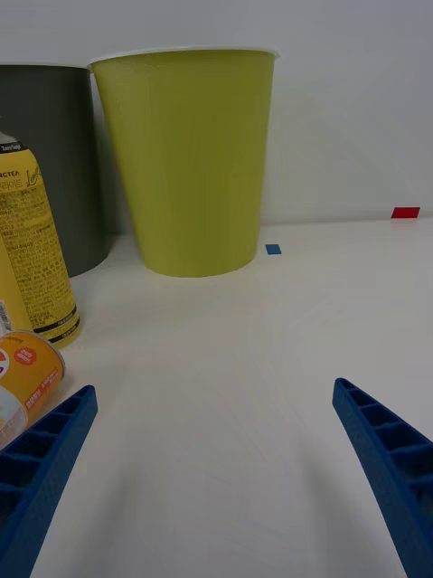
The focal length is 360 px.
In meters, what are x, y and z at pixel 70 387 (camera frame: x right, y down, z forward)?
(-0.112, 0.075, 0.270)

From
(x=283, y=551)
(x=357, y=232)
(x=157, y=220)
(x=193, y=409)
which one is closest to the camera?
(x=283, y=551)

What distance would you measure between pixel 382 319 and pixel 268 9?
0.413m

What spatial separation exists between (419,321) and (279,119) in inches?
13.69

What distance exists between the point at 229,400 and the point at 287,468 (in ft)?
0.206

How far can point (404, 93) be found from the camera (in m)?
0.505

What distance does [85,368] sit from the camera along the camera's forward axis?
0.288m

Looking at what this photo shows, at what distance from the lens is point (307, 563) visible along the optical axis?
0.525 feet

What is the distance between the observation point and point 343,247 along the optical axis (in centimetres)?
49.4

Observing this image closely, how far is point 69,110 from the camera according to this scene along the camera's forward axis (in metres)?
0.369

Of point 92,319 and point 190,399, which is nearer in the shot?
point 190,399

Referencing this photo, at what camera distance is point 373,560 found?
16.0 centimetres

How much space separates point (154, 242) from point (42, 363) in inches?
8.61

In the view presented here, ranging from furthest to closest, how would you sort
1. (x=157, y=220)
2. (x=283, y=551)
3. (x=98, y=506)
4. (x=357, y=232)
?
(x=357, y=232) > (x=157, y=220) > (x=98, y=506) > (x=283, y=551)

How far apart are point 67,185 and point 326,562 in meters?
0.402

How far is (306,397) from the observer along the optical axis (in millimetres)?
250

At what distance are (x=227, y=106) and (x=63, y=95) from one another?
0.554 feet

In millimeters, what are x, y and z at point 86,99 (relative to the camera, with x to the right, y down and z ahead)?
(-147, -214, 396)

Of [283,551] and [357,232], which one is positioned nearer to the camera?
[283,551]

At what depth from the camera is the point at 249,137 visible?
36.9 cm

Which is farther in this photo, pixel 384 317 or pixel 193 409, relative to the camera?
pixel 384 317

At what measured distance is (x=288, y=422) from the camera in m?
0.231

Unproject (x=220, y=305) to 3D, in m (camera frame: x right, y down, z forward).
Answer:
(0.004, 0.017, 0.368)
